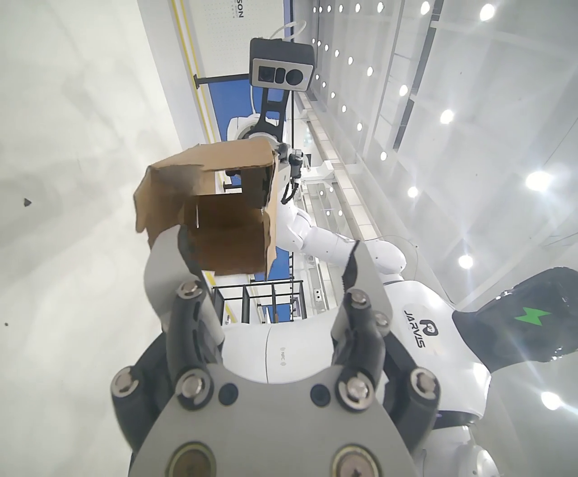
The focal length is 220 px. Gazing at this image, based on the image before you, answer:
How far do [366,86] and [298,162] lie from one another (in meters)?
6.88

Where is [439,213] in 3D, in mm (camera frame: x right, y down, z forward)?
(3191, -567, 4104)

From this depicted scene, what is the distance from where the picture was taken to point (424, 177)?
4325 millimetres

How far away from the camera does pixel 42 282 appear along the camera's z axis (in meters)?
0.20

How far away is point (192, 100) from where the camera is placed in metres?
2.45

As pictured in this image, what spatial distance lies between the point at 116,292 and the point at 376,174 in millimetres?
6448

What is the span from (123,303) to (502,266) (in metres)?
4.59

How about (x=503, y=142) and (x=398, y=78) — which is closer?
(x=503, y=142)

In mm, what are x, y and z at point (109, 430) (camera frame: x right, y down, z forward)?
(-215, 243, 254)

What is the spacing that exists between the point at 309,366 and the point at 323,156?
23.494ft

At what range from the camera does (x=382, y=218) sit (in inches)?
215.61

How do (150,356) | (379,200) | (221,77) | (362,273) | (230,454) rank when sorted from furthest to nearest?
1. (379,200)
2. (221,77)
3. (362,273)
4. (150,356)
5. (230,454)

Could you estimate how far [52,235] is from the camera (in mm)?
212

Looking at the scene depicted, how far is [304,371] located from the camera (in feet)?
1.47

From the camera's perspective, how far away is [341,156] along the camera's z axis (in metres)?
6.71

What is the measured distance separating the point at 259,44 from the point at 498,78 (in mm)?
4724

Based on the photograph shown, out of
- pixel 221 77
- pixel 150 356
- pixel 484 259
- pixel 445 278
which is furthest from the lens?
pixel 445 278

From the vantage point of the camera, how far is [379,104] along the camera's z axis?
511.0 centimetres

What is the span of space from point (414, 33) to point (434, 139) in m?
2.13

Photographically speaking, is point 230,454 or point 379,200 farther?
point 379,200

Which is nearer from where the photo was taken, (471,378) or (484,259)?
(471,378)

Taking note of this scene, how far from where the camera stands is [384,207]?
5385 millimetres

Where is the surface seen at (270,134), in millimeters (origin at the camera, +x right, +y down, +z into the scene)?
(-8, -148, 294)
